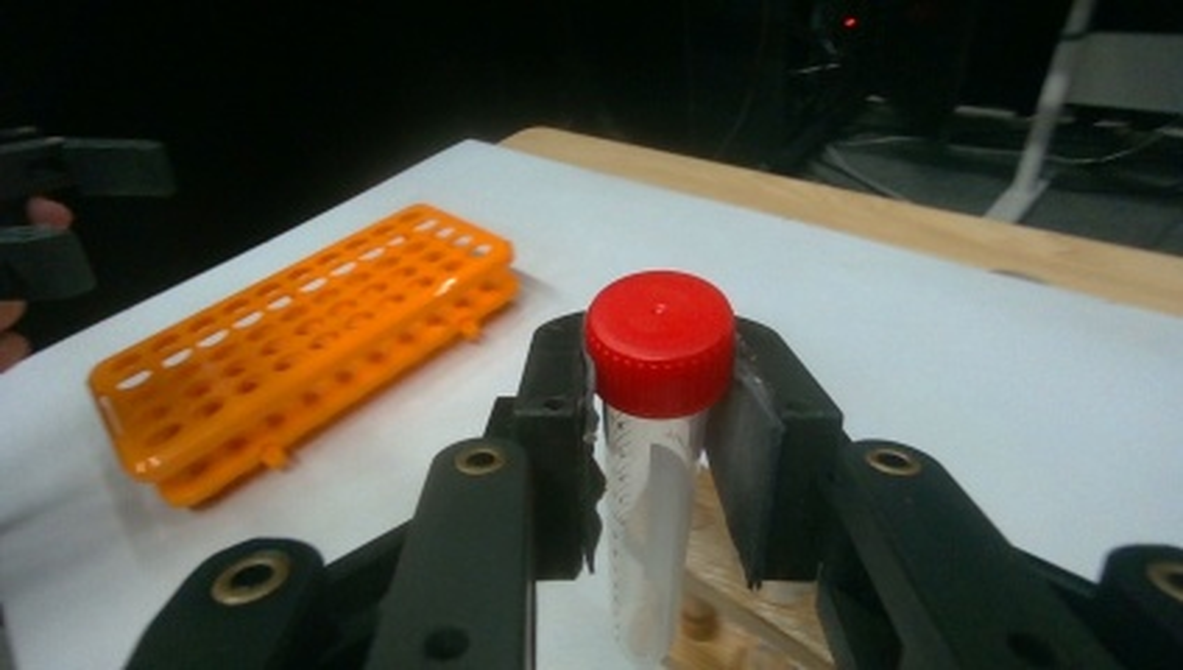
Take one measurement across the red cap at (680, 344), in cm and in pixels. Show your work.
Actual size: about 1.8 cm
Opposite edges: (587, 344), (732, 344)
Size in pixels = 732 - 587 = 145 px
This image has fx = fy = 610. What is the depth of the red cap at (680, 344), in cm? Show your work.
Distance from the camera = focal length * actual size / size in pixels = 610 * 1.8 / 145 = 7.6 cm
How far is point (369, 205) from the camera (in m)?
0.597
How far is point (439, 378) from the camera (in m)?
0.382
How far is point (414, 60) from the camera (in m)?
1.288
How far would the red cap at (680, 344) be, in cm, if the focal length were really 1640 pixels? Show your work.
Distance from the camera = focal length * actual size / size in pixels = 1640 * 1.8 / 145 = 20.4 cm
